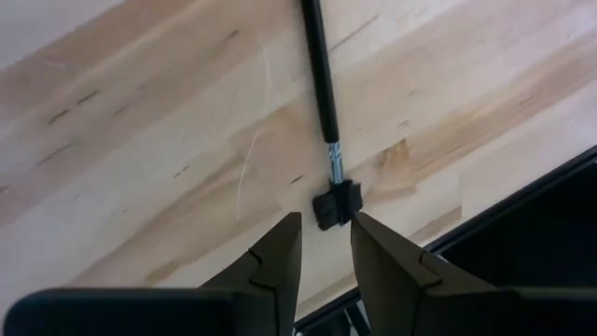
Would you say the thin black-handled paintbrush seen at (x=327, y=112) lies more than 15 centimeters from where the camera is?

Nope.

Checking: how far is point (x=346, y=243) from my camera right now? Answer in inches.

About 6.6 inches.

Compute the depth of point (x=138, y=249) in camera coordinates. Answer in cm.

About 12.1 centimeters.

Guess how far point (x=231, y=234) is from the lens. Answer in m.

About 0.133 meters.

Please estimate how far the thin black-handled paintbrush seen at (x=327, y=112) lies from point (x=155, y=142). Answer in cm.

About 5.9 centimeters.

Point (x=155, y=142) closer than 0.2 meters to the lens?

Yep.

